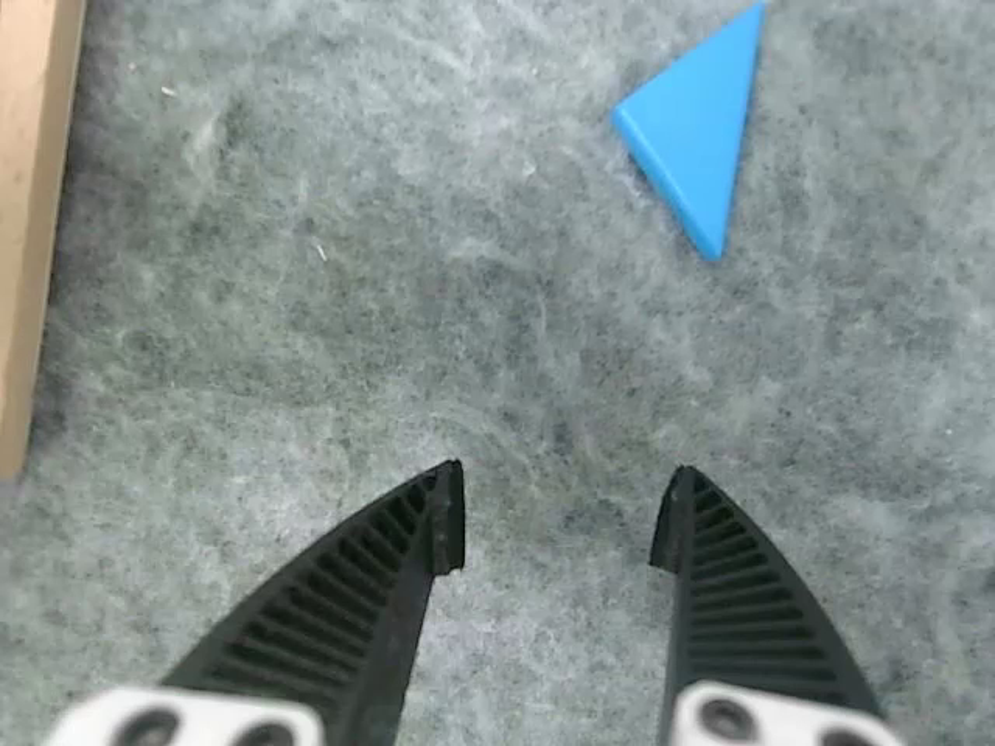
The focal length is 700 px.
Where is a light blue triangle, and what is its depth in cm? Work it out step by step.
Position in the image: (701, 132)
Opposite edges: (613, 108), (743, 131)
Apparent size = sqrt((743 - 613)^2 + (131 - 108)^2) = 132 px
Physical size ≈ 2.5 cm
Depth = focal length * physical size / apparent size = 700 * 2.5 / 132 = 13.3 cm
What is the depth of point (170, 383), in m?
0.136
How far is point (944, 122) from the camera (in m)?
0.141
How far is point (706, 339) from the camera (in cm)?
14.1
